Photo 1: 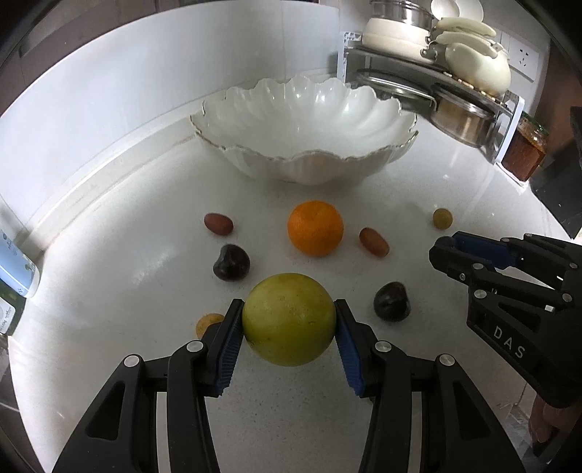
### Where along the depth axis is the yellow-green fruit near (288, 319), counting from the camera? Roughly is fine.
approximately 0.09 m

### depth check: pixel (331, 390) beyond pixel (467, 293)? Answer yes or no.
no

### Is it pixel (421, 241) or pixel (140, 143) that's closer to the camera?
pixel (421, 241)

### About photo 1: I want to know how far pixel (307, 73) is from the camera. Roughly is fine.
approximately 0.40 m

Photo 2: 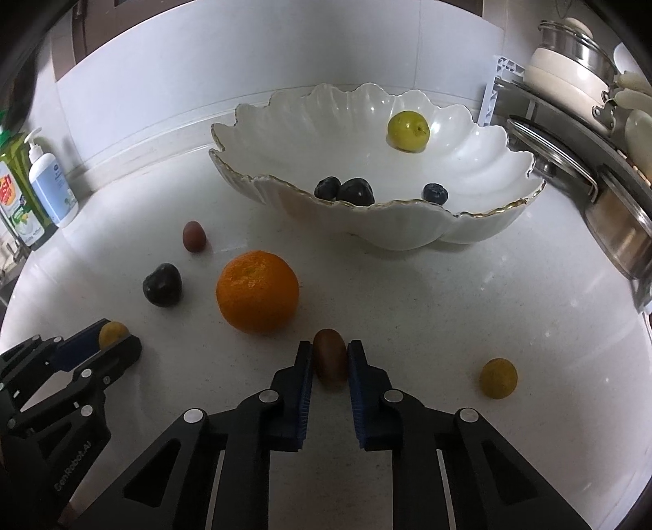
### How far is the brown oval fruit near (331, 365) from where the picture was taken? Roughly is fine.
approximately 0.11 m

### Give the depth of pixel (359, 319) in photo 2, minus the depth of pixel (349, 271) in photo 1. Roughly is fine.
-0.03 m

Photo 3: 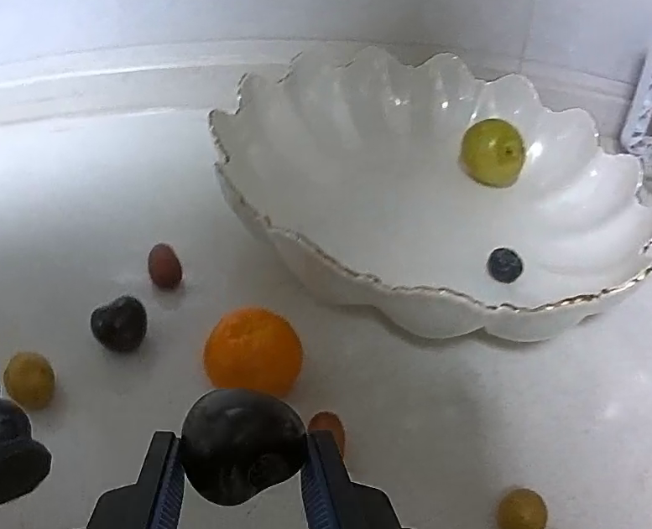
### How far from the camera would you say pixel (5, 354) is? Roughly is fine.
approximately 0.24 m

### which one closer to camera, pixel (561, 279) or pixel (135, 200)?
pixel (561, 279)

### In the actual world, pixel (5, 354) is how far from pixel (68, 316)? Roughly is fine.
approximately 0.04 m

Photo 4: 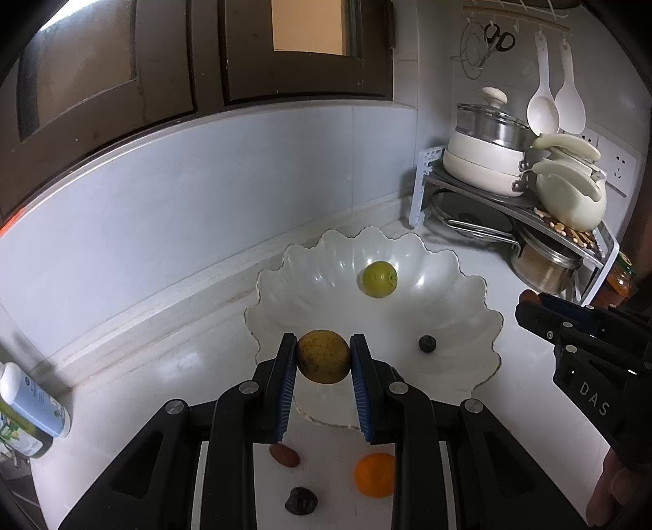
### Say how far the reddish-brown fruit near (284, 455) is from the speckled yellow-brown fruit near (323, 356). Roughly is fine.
approximately 0.16 m

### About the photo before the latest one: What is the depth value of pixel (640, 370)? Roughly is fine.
approximately 0.27 m

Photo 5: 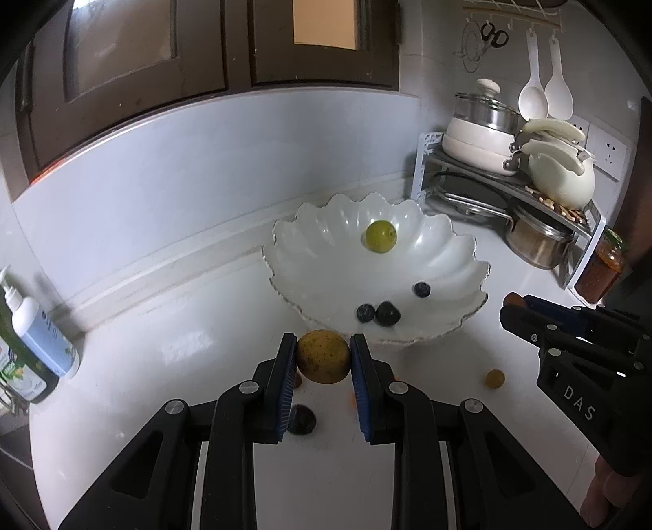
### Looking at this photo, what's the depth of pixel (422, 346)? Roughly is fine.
approximately 0.26 m

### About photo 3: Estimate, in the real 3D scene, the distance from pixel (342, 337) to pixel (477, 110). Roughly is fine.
approximately 0.23 m

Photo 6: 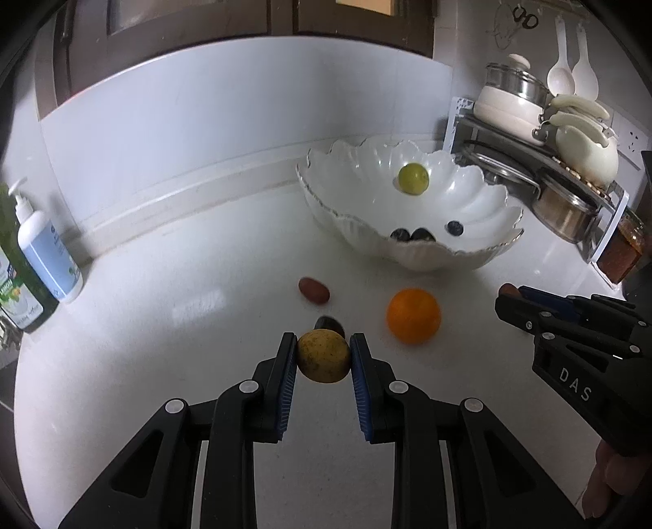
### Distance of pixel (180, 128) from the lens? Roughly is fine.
approximately 0.26 m

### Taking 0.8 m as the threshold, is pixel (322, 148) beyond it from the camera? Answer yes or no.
no

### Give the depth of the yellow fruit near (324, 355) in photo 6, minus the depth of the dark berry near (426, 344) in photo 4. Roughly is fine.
-0.16 m

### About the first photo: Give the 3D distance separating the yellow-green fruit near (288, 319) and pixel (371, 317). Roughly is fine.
approximately 0.09 m

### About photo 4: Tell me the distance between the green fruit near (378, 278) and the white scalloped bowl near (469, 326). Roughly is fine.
approximately 0.13 m

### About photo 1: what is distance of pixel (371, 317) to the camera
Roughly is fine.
approximately 0.15 m

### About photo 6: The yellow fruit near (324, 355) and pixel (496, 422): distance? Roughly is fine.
approximately 0.07 m

